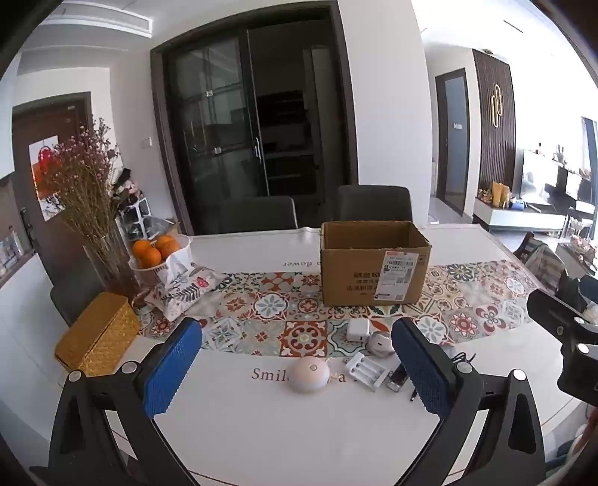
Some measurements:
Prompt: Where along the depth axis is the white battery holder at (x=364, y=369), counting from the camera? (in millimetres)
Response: Depth: 365 millimetres.

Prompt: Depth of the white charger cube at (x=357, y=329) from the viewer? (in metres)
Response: It's 0.421 metres away.

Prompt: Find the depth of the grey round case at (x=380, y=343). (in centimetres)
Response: I'd say 38.5 centimetres.

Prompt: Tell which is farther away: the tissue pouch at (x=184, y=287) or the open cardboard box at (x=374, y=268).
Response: The tissue pouch sits farther back.

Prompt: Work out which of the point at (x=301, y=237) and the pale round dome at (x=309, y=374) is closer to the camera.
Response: Should be the pale round dome at (x=309, y=374).

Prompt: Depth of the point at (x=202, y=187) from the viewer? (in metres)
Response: Depth: 1.853 metres.

